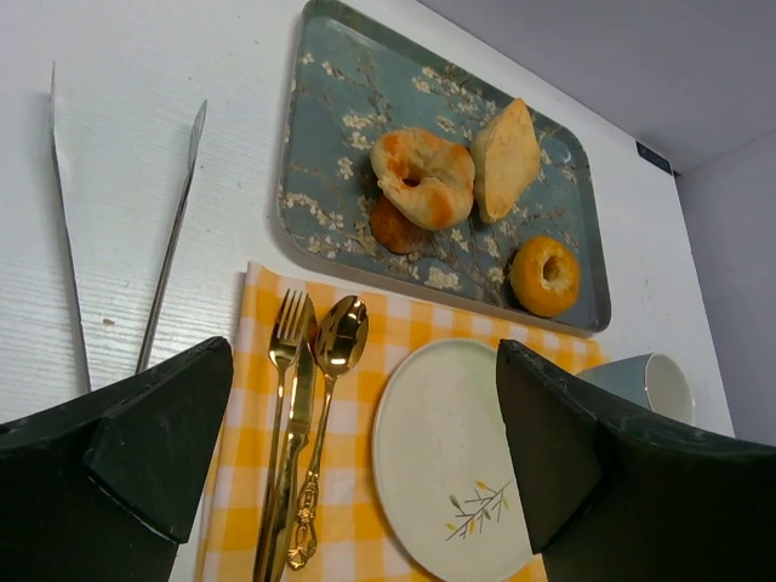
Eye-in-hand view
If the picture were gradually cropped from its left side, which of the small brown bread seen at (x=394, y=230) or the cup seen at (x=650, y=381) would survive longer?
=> the cup
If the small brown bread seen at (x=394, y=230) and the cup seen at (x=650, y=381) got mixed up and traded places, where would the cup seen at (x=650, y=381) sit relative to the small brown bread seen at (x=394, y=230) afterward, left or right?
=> left
